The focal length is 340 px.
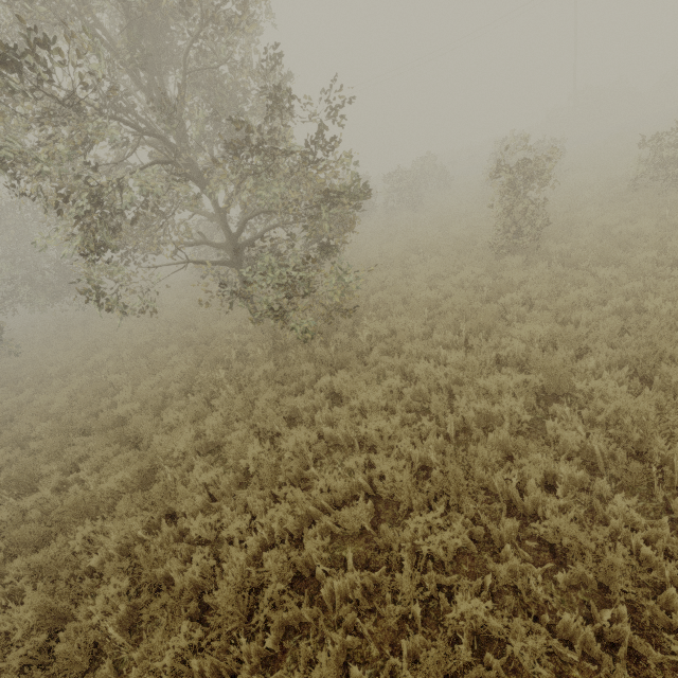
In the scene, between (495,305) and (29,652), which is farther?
(495,305)

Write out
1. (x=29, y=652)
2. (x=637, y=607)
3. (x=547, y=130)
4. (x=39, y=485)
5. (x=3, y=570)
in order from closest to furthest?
(x=637, y=607), (x=29, y=652), (x=3, y=570), (x=39, y=485), (x=547, y=130)

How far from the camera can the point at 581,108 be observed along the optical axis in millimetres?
33625

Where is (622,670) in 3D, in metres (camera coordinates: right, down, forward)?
(2.13, 2.49, 2.55)

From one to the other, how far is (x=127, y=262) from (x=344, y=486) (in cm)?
943

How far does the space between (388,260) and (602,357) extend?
929cm

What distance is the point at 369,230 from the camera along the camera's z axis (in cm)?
1972

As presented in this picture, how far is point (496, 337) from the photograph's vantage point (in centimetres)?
676

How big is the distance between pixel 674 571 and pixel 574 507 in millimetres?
819

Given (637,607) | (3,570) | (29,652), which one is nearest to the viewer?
(637,607)

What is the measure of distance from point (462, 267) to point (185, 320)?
1049cm

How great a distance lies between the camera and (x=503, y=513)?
12.9 ft

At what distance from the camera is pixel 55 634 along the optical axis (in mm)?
4289

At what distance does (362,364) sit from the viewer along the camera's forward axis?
746 centimetres

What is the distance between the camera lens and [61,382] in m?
11.9

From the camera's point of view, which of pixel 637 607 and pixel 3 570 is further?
pixel 3 570

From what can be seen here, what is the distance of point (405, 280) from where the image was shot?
11086 millimetres

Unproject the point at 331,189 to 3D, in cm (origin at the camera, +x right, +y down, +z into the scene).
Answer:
(-18, -335, 758)

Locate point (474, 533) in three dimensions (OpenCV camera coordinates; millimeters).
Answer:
(1573, 2264, 3947)

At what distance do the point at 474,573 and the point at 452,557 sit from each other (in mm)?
260

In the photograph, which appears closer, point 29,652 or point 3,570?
point 29,652

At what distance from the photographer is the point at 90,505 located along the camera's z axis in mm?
5793

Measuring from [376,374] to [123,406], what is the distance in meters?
6.26
